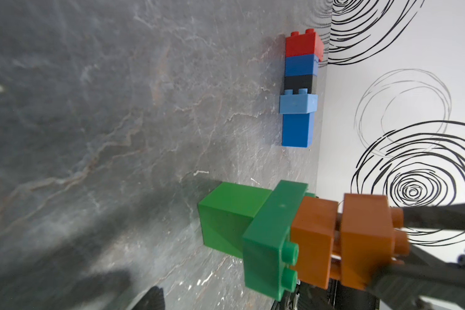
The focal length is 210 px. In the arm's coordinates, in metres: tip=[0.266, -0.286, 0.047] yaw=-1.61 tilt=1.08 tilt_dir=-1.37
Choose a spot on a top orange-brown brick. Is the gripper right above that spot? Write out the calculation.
Top orange-brown brick: at (364, 239)
Going straight down, the gripper lands at: (167, 266)
Error right in the picture ≈ 0.025 m
Error up in the picture ≈ 0.027 m
Picture right, in the arm's axes = (cos(yaw), sin(yaw)) = (cos(-1.61), sin(-1.61)) = (-0.039, -0.999)
Picture up, in the arm's axes = (-sin(yaw), cos(yaw)) = (0.999, -0.039)
Move = error right × picture right + error up × picture up = 0.025 × (-0.039, -0.999) + 0.027 × (0.999, -0.039) = (0.026, -0.026) m
Goal = tip + move = (0.266, -0.286) + (0.026, -0.026) = (0.292, -0.312) m
Length of the move = √(0.026² + (-0.026)²) = 0.037 m
Lined up (within 0.02 m)? 0.037 ≥ 0.02, so no
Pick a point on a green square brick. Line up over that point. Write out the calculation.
Green square brick: at (227, 216)
Going straight down, the gripper lands at: (167, 266)
Error right in the picture ≈ 0.030 m
Error up in the picture ≈ 0.020 m
Picture right, in the arm's axes = (cos(yaw), sin(yaw)) = (cos(-1.61), sin(-1.61)) = (-0.039, -0.999)
Picture up, in the arm's axes = (-sin(yaw), cos(yaw)) = (0.999, -0.039)
Move = error right × picture right + error up × picture up = 0.030 × (-0.039, -0.999) + 0.020 × (0.999, -0.039) = (0.019, -0.031) m
Goal = tip + move = (0.266, -0.286) + (0.019, -0.031) = (0.285, -0.317) m
Length of the move = √(0.019² + (-0.031)²) = 0.036 m
Lined up before the move (within 0.02 m)? 0.036 ≥ 0.02, so no
